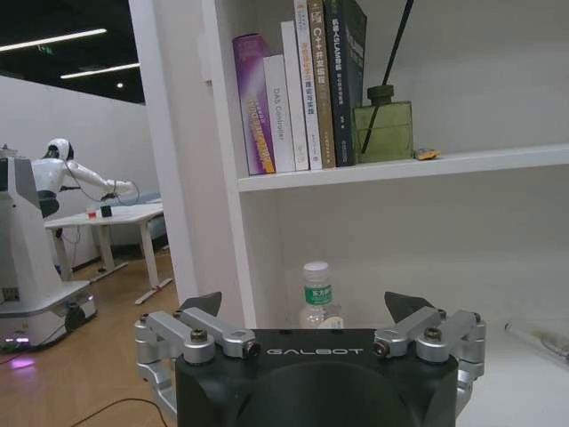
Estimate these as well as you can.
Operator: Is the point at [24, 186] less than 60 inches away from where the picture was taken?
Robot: no
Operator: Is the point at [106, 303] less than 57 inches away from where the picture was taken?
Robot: no
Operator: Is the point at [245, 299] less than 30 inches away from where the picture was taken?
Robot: yes
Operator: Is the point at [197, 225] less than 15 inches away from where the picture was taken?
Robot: no
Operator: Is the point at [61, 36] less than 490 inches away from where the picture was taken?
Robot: yes
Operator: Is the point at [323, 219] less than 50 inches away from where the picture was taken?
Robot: yes
